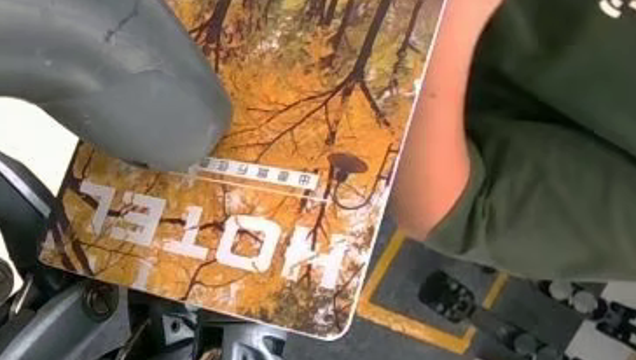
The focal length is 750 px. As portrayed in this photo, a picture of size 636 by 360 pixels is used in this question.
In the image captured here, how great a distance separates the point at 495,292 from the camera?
2.312 meters

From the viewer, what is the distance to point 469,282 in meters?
2.199

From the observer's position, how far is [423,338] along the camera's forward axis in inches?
89.36

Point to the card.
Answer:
(287, 91)

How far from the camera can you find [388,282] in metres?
2.057

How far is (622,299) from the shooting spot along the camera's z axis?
1995 mm
